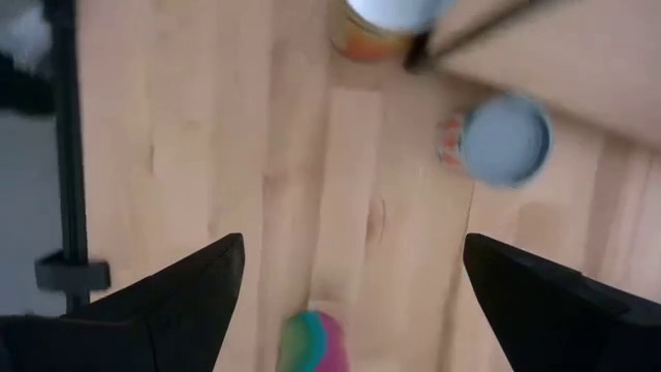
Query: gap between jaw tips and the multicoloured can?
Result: approximately 7.7 in
